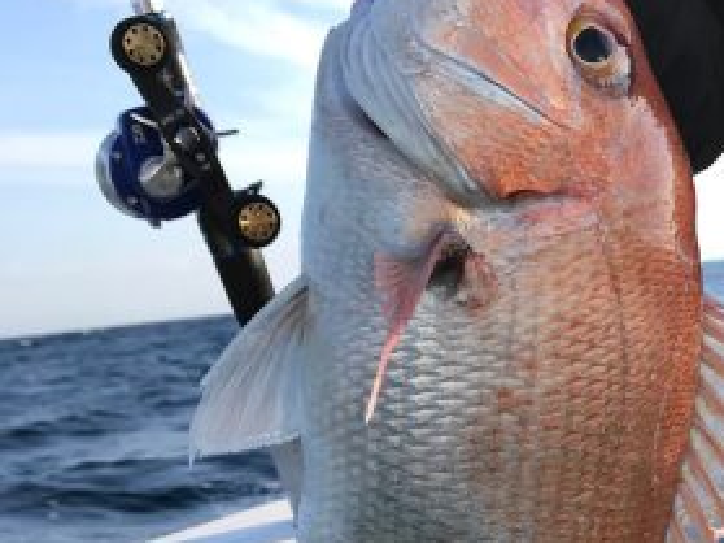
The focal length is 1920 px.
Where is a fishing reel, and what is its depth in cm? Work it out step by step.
Location: (172, 146)
Edge pixels: (118, 24), (221, 245)
Apparent span = sqrt((221 - 118)^2 + (245 - 24)^2) = 244 px
Actual span ≈ 11.0 cm
Depth = focal length * actual span / apparent span = 1920 * 11.0 / 244 = 86.6 cm
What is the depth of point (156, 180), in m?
0.861
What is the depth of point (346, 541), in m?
0.524
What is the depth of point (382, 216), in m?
0.514
